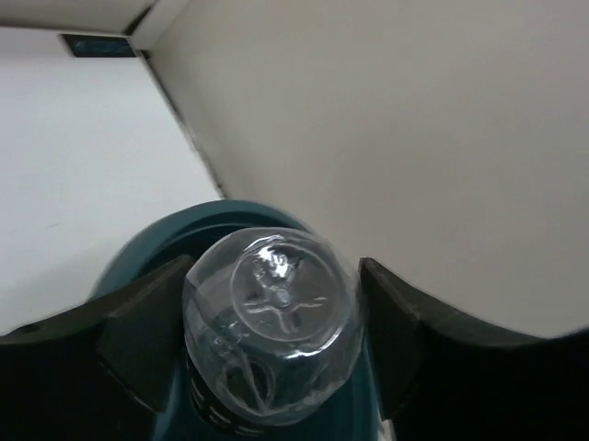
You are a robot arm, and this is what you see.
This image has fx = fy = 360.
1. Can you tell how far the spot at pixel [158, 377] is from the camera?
about 11.2 cm
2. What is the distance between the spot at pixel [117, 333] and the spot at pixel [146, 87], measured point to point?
about 54.8 cm
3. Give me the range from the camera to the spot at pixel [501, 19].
about 38.9 cm
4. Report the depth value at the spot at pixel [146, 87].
about 54.9 cm
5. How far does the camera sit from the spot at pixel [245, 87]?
about 57.0 cm
